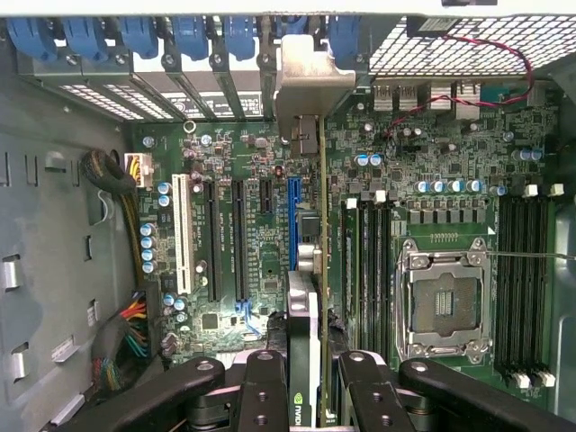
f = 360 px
How far away does the green motherboard located at x=242, y=179 sit from the point where this was shot? [m] 0.263 m
Estimate the distance between the camera and the surface at x=523, y=348. [m] 0.283 m
Please tell me whether the surface at x=240, y=56 or the bare CPU socket located at x=445, y=306 is farther from the camera. the bare CPU socket located at x=445, y=306
